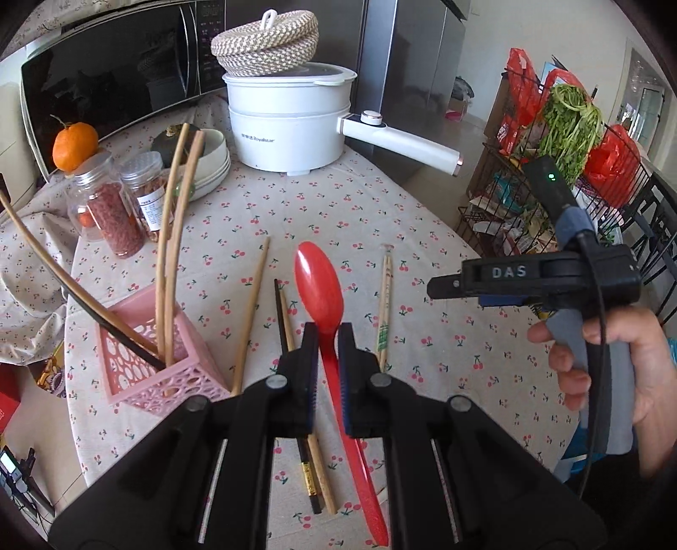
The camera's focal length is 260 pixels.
Question: Which is closest to the camera between the spot at pixel column 444, row 335 and the red spoon at column 318, row 288?
Answer: the red spoon at column 318, row 288

Question: Which is the more distant of the pink utensil basket at column 140, row 364 and the bench at column 347, row 203?
Answer: the bench

Question: Which is more close to camera, the spot at pixel column 237, row 363 or the spot at pixel column 134, row 98?
Answer: the spot at pixel column 237, row 363

Question: Find the depth of the spot at pixel column 350, row 61.
Answer: approx. 451 mm

Question: I need to know which is nearer the camera, the spot at pixel column 313, row 298 or the spot at pixel column 538, row 356.
Answer: the spot at pixel column 313, row 298

Question: Estimate the camera's range to the spot at pixel column 491, row 254.
Answer: approx. 492 mm

